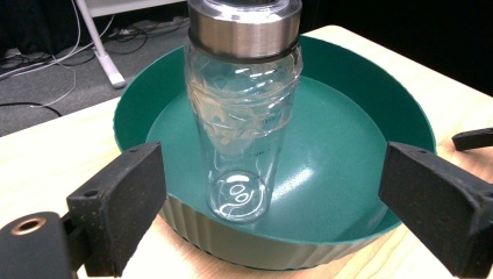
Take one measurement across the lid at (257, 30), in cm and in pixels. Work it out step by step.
Actual span ≈ 4.7 cm
Opposite edges: (190, 30), (298, 30)
Span in the image = 298 − 190 = 108 px
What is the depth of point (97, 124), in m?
0.330
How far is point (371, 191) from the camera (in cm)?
24.1
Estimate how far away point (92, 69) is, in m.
1.524
